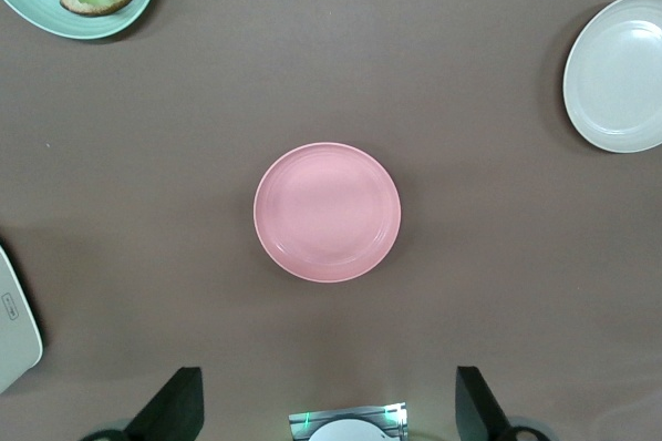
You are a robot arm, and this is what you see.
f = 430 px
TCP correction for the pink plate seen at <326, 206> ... left: 35 mm, then up: 35 mm
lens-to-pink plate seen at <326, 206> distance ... 598 mm
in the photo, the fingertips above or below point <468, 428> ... above
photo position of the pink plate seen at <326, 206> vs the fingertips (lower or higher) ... higher
